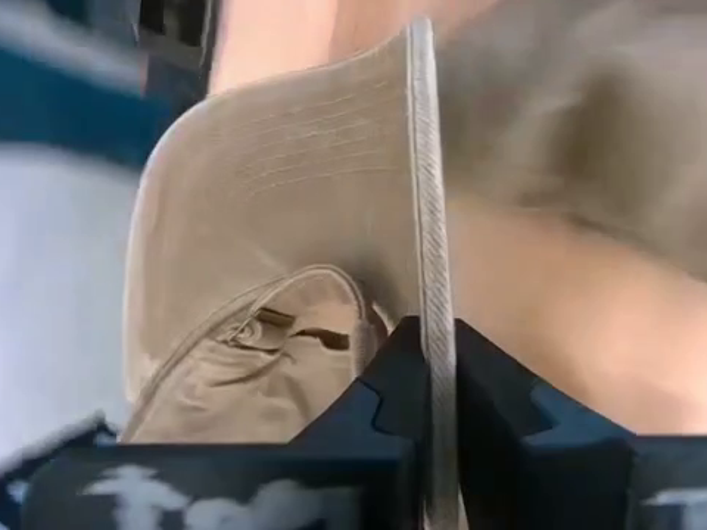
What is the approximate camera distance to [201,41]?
0.867ft

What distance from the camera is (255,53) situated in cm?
26.0

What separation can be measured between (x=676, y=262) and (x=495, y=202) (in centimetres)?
8.4

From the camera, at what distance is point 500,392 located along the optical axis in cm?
6.9

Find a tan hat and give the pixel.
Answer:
(289,265)

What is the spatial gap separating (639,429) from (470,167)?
14.9 cm

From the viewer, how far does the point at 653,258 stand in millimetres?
207

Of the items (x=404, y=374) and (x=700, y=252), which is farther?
(x=700, y=252)

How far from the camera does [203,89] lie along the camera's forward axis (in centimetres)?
27.3

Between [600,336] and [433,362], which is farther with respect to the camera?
[600,336]

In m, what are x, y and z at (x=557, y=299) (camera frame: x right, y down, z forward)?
(0.098, 0.017, 0.223)

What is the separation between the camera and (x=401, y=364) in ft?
0.263

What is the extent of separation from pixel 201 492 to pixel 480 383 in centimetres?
4.8

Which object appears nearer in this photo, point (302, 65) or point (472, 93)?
point (472, 93)

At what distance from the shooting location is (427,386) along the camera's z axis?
74 millimetres

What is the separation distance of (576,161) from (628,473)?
0.638 ft

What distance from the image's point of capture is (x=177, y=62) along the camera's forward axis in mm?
261

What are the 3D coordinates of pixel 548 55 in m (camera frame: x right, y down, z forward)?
(0.084, -0.090, 0.198)
